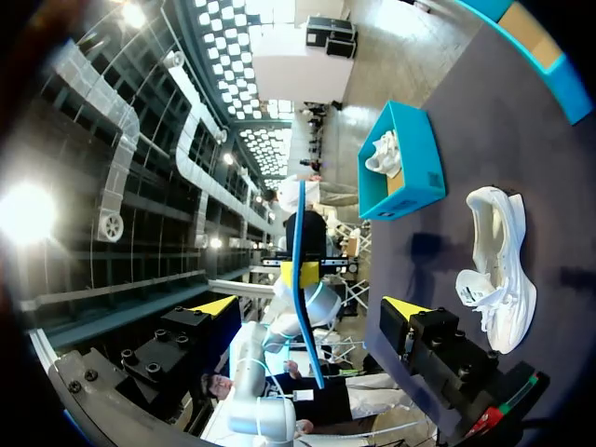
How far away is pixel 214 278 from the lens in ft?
21.694

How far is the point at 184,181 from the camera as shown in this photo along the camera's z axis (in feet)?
16.045

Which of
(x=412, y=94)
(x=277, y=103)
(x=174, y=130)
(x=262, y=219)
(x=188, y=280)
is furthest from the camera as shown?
(x=262, y=219)

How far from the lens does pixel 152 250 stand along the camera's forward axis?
156.41 inches

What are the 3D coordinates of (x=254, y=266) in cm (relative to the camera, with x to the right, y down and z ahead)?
(-234.7, 157.0, 781.8)

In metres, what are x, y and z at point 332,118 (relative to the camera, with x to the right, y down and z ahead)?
(0.807, -4.102, 6.452)

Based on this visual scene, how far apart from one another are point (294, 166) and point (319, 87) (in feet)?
11.413

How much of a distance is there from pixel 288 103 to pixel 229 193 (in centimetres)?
407.9

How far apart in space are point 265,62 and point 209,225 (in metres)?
5.870

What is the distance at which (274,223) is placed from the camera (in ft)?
25.038

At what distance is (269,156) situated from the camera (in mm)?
7709

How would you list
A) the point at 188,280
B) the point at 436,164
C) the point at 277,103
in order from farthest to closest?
the point at 277,103, the point at 188,280, the point at 436,164

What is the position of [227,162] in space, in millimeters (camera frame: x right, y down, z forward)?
(-3238, -2579, 6816)

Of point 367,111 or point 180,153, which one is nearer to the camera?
point 367,111

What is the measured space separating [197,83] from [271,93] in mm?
2444

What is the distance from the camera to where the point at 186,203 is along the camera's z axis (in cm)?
536.5

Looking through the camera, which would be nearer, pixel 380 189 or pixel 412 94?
pixel 380 189

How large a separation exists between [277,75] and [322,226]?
6.146 metres

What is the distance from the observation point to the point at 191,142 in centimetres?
452.5

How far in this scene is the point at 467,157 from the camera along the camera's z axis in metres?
0.334

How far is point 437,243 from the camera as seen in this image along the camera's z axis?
468mm

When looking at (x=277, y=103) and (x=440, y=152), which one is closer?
(x=440, y=152)

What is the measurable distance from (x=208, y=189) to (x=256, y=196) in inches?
92.55
